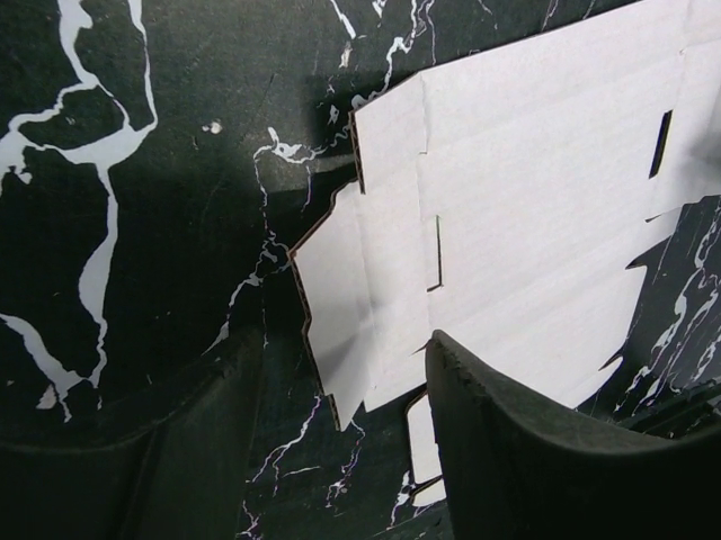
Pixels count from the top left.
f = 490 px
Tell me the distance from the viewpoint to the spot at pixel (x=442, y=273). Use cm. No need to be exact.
18
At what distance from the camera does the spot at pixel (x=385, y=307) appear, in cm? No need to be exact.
17
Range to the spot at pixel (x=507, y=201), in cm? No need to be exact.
18
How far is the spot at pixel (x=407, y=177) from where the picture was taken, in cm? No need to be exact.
15
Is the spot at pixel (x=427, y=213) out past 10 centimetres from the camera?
Yes.
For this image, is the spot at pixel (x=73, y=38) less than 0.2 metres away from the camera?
Yes.
